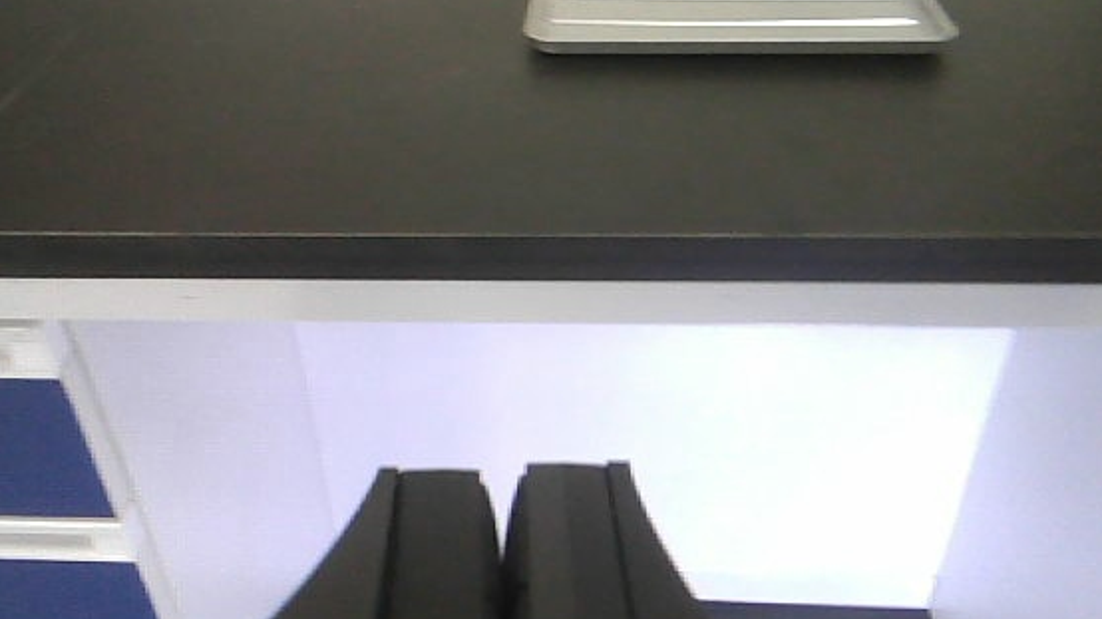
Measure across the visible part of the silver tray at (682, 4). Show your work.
Real size ≈ 24.3 cm
Edges: (530, 4), (937, 4)
Size in the image = 937 - 530 = 407 px
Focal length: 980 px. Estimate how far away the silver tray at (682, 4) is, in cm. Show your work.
Depth = focal length × real size / size in the image = 980 × 24.3 / 407 = 58.5 cm
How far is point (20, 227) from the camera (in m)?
0.445
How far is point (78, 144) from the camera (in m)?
0.505
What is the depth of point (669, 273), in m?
0.423
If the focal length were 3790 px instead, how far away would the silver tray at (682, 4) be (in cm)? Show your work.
Depth = focal length × real size / size in the image = 3790 × 24.3 / 407 = 226.3 cm
